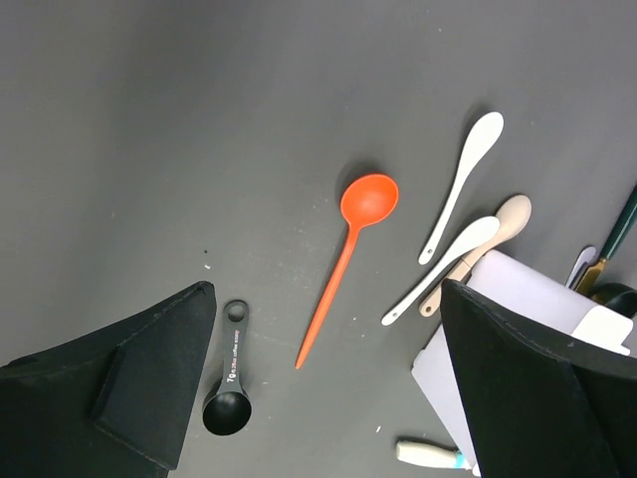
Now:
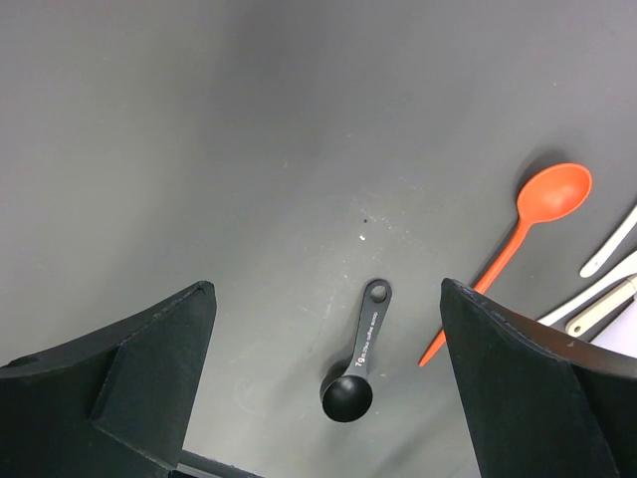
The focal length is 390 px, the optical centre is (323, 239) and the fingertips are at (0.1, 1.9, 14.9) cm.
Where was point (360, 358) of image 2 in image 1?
[231, 374]
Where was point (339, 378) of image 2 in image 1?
[216, 396]
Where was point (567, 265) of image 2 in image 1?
[406, 255]
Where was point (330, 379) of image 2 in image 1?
[208, 398]
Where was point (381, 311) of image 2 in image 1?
[242, 328]
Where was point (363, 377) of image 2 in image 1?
[239, 392]
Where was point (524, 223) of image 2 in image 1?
[352, 228]
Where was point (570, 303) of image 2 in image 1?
[417, 288]
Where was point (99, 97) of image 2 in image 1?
out of view
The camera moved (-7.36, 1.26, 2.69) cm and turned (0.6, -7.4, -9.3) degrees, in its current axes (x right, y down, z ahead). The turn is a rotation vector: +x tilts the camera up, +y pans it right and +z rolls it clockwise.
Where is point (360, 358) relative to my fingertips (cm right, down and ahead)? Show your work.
In image 1: (231, 374)
Lens distortion: small
With the camera's turn undone = (231, 374) rotated by (-0.6, 7.4, 9.3) degrees = (262, 363)
Shift in x = 262 − 360 = -98 px
Pixels from centre = 262 − 323 = -61 px
Depth = (focal length × move right − pixels from centre × move ahead) / shift = (390 × (-7.36) − (-61) × 2.69) / (-98) = (-2870.4 − (-164.09)) / (-98) = -2706.31 / (-98) = 27.6 cm
Right of the camera = (x − centre x) × depth / focal length = (360 − 323) × 27.6 / 390 = 2.6 cm
Down from the camera = (y − centre y) × depth / focal length = (358 − 239) × 27.6 / 390 = 8.4 cm
Offset = (right, down, depth) − fingertips = (2.6, 8.4, 27.6) − (0.1, 1.9, 14.9) = (2.5, 6.5, 12.7) cm
Between the fingers? no
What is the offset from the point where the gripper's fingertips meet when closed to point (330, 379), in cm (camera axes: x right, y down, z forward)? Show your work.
In image 1: (208, 398)
Lens distortion: small
With the camera's turn undone = (208, 398) rotated by (-0.6, 7.4, 9.3) degrees = (237, 381)
Shift in x = 237 − 330 = -93 px
Pixels from centre = 237 − 323 = -86 px
Depth = (focal length × move right − pixels from centre × move ahead) / shift = (390 × (-7.36) − (-86) × 2.69) / (-93) = (-2870.4 − (-231.34)) / (-93) = -2639.06 / (-93) = 28.4 cm
Right of the camera = (x − centre x) × depth / focal length = (330 − 323) × 28.4 / 390 = 0.5 cm
Down from the camera = (y − centre y) × depth / focal length = (379 − 239) × 28.4 / 390 = 10.2 cm
Offset = (right, down, depth) − fingertips = (0.5, 10.2, 28.4) − (0.1, 1.9, 14.9) = (0.4, 8.3, 13.5) cm
Between the fingers? no
